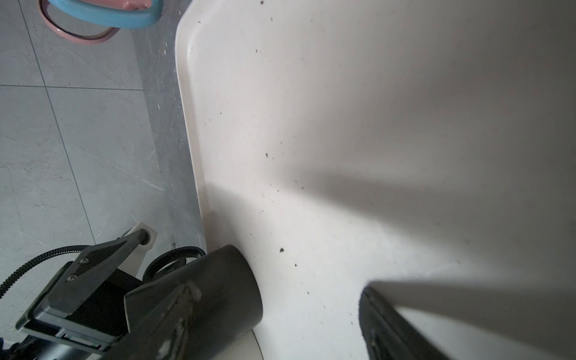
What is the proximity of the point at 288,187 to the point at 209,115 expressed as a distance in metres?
0.117

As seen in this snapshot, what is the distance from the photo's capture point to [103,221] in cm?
54.2

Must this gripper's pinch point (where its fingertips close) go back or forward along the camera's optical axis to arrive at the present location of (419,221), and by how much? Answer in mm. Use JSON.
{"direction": "back", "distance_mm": 24}

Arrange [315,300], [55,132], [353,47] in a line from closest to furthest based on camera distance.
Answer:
[353,47] < [315,300] < [55,132]

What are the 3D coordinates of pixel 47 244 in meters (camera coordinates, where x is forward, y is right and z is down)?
(0.483, -0.544, 0.144)

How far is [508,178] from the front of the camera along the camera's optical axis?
52 mm

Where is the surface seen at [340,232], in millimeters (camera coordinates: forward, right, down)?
(99, 32, 24)

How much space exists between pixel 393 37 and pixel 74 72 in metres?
0.675

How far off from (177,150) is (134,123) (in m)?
0.329

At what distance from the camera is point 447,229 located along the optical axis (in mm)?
65

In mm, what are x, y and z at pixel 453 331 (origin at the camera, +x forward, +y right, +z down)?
(69, 61, 48)

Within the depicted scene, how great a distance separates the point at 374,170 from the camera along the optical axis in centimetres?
7.9

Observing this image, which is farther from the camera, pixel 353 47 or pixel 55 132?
pixel 55 132

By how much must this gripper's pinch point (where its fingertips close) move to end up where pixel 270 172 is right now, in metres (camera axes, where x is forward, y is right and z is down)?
(0.039, -0.002, -0.055)

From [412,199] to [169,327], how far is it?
0.099 metres

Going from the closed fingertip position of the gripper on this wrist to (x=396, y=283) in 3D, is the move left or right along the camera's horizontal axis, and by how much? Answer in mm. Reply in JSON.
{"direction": "right", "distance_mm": 50}

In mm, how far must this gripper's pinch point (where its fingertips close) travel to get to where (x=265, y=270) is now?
78

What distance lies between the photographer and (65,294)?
0.170 metres

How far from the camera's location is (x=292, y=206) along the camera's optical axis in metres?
0.123

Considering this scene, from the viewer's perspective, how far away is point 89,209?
0.521 meters

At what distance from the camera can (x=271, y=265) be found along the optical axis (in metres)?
0.159

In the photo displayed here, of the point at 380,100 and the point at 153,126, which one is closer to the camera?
the point at 380,100

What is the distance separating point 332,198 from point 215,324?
15.0 cm

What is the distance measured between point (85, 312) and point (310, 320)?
20.5 centimetres

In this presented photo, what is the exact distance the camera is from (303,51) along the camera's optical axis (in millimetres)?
92

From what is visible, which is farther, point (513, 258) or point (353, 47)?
point (353, 47)

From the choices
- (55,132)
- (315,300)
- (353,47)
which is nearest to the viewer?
(353,47)
